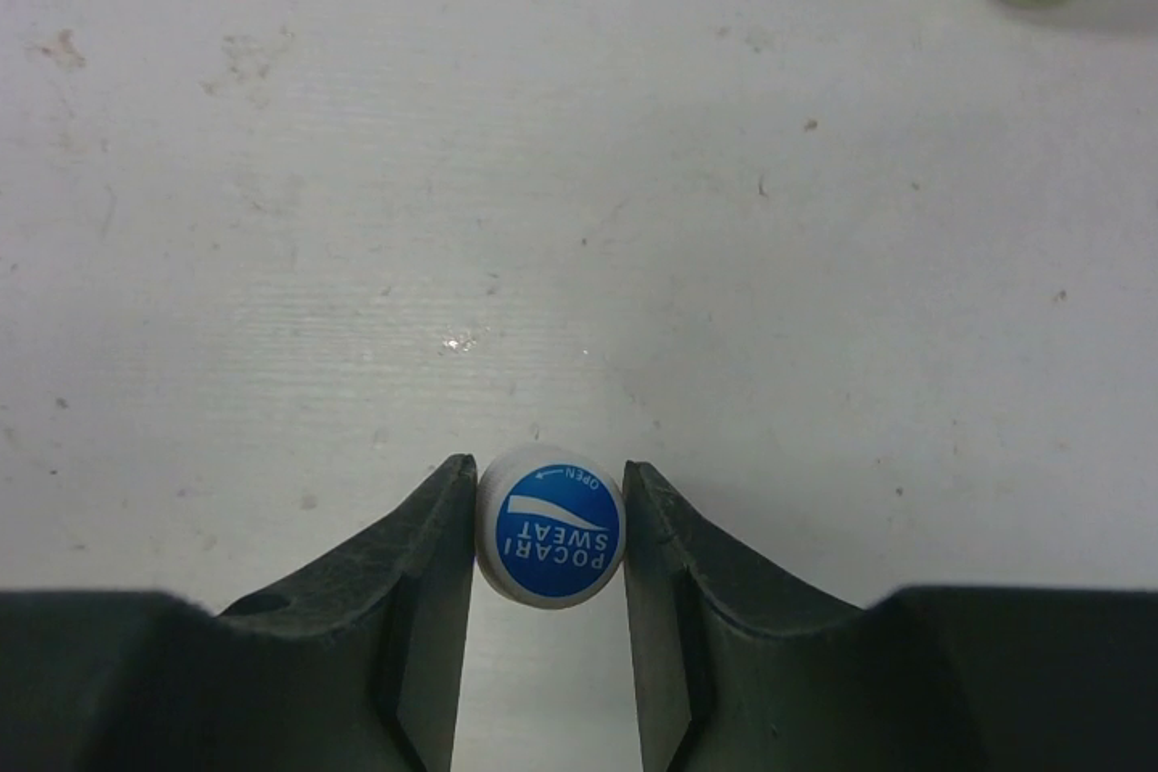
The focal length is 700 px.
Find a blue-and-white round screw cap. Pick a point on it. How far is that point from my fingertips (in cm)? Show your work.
Where the fingertips would meet: pixel (548, 471), depth ≈ 14.9 cm
Blue-and-white round screw cap: pixel (550, 505), depth ≈ 12.8 cm
Ahead = object depth − fingertip depth = 12.8 − 14.9 = -2.1 cm
Right of the fingertips ≈ 0.1 cm
Down from the fingertips ≈ 0.4 cm
Distance = √(ahead² + right² + down²) = √((-2.1)² + 0.1² + 0.4²) = 2.1 cm
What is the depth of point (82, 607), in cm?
3.3
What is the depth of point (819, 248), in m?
0.243
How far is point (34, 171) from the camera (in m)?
0.246
